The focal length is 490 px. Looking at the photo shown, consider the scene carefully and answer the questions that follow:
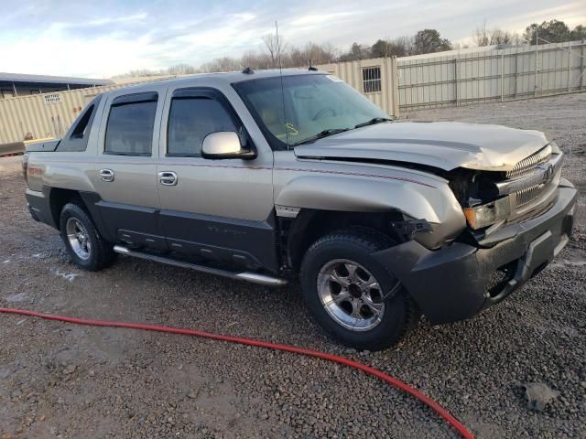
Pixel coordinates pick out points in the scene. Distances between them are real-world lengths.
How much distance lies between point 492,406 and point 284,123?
234cm

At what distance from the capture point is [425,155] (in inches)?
112

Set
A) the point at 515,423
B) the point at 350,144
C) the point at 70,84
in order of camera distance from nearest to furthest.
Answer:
the point at 515,423, the point at 350,144, the point at 70,84

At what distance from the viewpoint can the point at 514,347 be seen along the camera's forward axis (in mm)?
3213

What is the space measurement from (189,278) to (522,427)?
343 cm

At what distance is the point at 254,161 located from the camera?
3572 millimetres

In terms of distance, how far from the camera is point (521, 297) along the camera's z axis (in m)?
3.87

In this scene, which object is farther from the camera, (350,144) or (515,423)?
(350,144)

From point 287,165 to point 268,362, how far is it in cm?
136

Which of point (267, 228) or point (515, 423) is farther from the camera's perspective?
point (267, 228)

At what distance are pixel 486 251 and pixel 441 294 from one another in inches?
13.8

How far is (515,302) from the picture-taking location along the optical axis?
380cm

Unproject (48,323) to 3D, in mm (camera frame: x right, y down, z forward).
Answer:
(-2179, 925, 4398)

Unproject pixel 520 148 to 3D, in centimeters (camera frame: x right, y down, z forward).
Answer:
(143, -45, 311)

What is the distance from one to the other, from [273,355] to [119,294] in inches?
84.9

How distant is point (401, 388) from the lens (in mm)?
2936

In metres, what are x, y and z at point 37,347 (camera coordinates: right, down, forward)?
(-2.04, 1.03, 3.95)

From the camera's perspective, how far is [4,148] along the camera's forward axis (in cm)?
2194

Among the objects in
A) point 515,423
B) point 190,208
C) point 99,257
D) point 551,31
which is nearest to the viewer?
point 515,423

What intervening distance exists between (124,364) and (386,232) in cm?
209

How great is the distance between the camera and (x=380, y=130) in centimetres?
371

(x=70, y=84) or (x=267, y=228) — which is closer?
(x=267, y=228)

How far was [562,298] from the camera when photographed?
12.4 feet
